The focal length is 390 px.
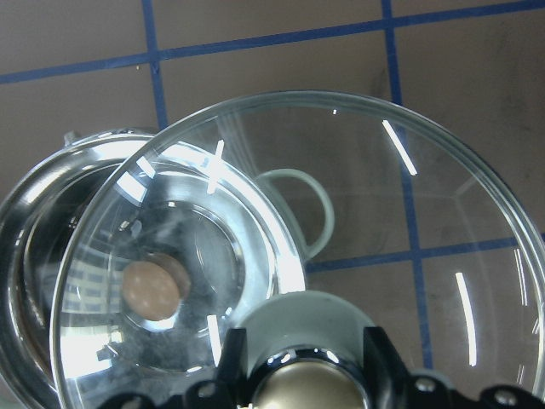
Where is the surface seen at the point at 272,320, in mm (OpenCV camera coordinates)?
(-2, 48, 159)

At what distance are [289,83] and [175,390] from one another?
0.984 feet

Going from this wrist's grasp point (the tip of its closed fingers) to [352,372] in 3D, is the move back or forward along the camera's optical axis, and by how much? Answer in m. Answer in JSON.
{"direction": "back", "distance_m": 0.025}

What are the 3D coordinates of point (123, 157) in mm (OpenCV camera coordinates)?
(-119, -35, 306)

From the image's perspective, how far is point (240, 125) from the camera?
8.32 inches

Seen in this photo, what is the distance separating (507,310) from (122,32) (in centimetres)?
49.9

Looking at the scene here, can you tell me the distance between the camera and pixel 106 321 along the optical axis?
223 millimetres

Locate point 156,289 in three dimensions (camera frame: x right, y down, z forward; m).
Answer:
(-0.083, 0.060, 0.269)

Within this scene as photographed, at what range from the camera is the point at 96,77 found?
1.343ft

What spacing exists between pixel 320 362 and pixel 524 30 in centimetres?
42.5

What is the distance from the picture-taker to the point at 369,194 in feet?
1.348

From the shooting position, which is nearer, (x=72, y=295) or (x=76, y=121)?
(x=72, y=295)

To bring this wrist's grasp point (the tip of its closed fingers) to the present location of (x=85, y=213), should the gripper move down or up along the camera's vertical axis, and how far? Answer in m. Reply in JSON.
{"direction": "up", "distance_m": 0.054}

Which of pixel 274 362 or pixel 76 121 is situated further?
pixel 76 121

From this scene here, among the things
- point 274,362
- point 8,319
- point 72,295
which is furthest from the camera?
point 8,319

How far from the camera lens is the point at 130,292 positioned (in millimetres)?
257

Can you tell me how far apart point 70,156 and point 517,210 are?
0.300 metres

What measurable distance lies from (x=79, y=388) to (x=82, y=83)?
32.0cm

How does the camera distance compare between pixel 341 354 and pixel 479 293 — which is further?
pixel 479 293

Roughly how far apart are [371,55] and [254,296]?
272 millimetres

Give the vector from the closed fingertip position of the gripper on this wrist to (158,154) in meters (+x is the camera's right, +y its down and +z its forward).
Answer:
(-0.074, -0.085, 0.050)

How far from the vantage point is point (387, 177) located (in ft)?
1.337

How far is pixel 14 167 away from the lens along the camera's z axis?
41.6cm

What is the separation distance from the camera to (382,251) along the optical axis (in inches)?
16.44

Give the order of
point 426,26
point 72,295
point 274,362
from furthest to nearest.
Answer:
point 426,26
point 72,295
point 274,362

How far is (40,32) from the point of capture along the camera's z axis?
0.407 m

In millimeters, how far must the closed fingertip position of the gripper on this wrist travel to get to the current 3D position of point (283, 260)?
122
